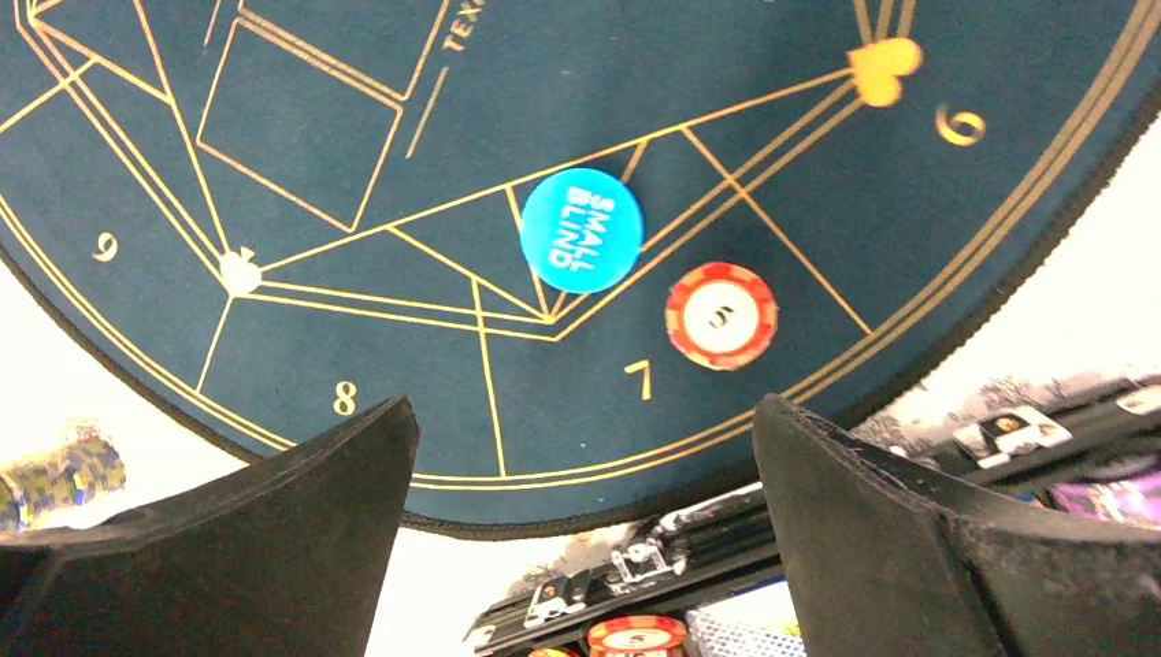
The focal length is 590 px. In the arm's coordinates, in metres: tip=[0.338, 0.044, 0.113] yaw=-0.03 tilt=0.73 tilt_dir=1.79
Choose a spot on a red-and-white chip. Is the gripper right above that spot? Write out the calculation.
Red-and-white chip: at (719, 307)
Spot straight below the gripper: (639, 338)
Offset right in the picture ≈ 0.033 m
Offset up in the picture ≈ 0.016 m
Picture right, in the arm's axes = (cos(yaw), sin(yaw)) = (cos(-0.03), sin(-0.03)) = (1.000, -0.030)
Picture up, in the arm's axes = (-sin(yaw), cos(yaw)) = (0.030, 1.000)
Move = offset right × picture right + offset up × picture up = 0.033 × (1.000, -0.030) + 0.016 × (0.030, 1.000) = (0.033, 0.015) m
Target = tip + move = (0.338, 0.044) + (0.033, 0.015) = (0.371, 0.059) m
Distance to move = √(0.033² + 0.015²) = 0.036 m
Lined up (within 0.02 m)? 0.036 ≥ 0.02, so no
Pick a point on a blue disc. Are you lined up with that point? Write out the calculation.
Blue disc: at (582, 233)
Spot straight below the gripper: (639, 338)
Offset right in the picture ≈ -0.023 m
Offset up in the picture ≈ 0.043 m
Picture right, in the arm's axes = (cos(yaw), sin(yaw)) = (cos(-0.03), sin(-0.03)) = (1.000, -0.030)
Picture up, in the arm's axes = (-sin(yaw), cos(yaw)) = (0.030, 1.000)
Move = offset right × picture right + offset up × picture up = -0.023 × (1.000, -0.030) + 0.043 × (0.030, 1.000) = (-0.022, 0.044) m
Target = tip + move = (0.338, 0.044) + (-0.022, 0.044) = (0.316, 0.088) m
Distance to move = √((-0.022)² + 0.044²) = 0.049 m
Lined up (within 0.02 m)? 0.049 ≥ 0.02, so no
